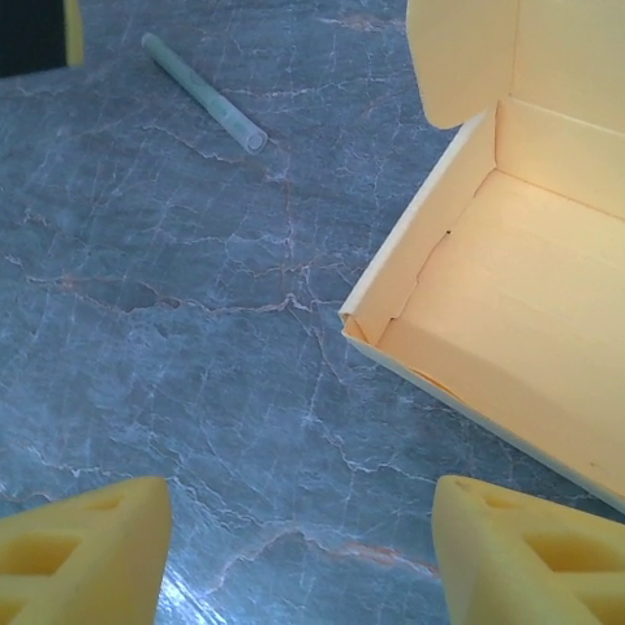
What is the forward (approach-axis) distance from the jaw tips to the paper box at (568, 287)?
Approx. 0.112 m.
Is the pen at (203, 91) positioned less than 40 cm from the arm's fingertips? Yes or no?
Yes.
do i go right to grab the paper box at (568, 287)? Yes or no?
Yes.
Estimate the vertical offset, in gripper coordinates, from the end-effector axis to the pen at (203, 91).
Up 0.057 m.
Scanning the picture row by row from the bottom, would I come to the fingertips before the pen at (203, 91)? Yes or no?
Yes.
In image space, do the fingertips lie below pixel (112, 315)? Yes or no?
Yes.
